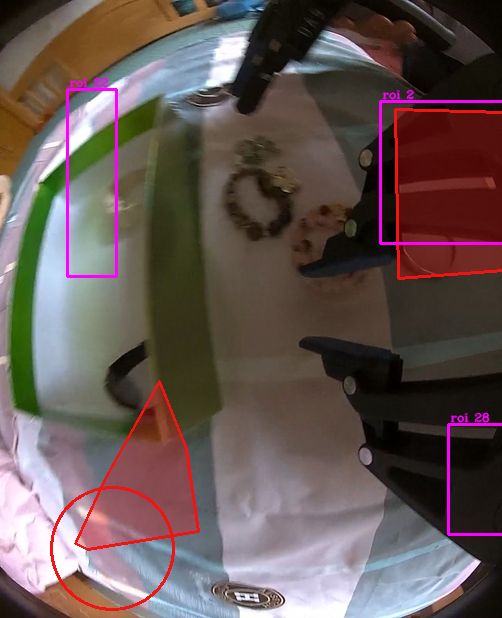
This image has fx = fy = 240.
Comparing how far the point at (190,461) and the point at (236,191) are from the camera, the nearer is the point at (190,461).
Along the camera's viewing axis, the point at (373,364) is 0.069 meters out.
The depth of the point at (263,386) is 0.151 meters.
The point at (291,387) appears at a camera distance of 0.146 meters.
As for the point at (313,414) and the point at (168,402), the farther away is the point at (313,414).
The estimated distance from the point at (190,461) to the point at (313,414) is 0.102 meters.
